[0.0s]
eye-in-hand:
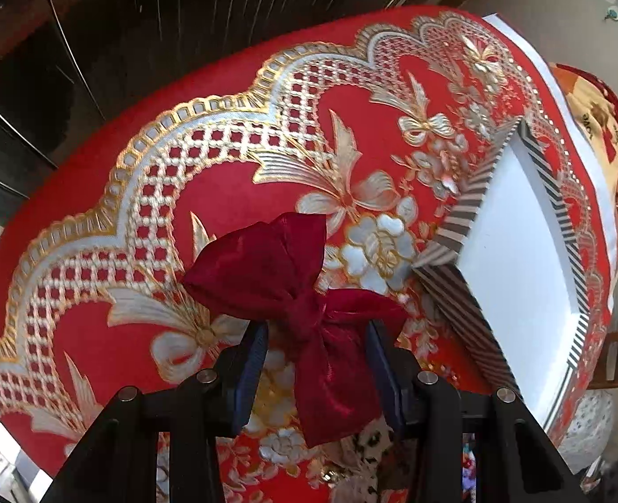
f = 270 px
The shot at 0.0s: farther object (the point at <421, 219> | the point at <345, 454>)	the point at <421, 219>
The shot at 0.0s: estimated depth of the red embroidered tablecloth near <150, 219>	117 millimetres
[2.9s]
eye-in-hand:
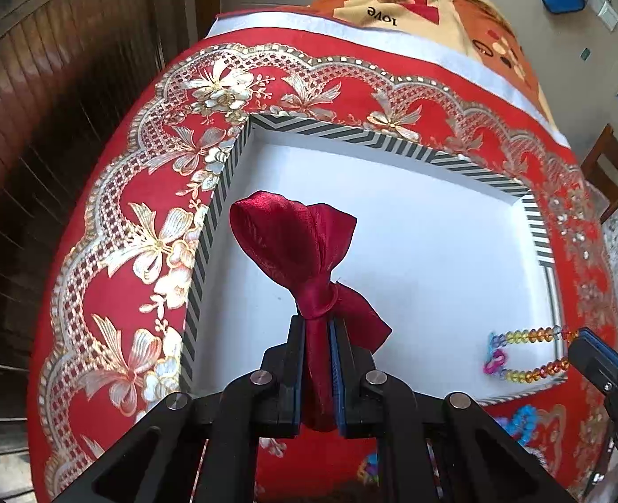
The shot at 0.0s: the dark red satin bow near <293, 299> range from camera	109 millimetres
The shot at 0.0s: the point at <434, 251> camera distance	147 millimetres
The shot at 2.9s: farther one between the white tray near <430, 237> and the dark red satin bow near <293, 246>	the white tray
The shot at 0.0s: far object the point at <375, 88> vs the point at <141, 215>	the point at <375, 88>
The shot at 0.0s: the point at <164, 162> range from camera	122 millimetres
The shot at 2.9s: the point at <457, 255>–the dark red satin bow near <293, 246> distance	187 millimetres
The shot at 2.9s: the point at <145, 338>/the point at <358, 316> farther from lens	the point at <145, 338>
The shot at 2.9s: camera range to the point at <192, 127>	254 millimetres
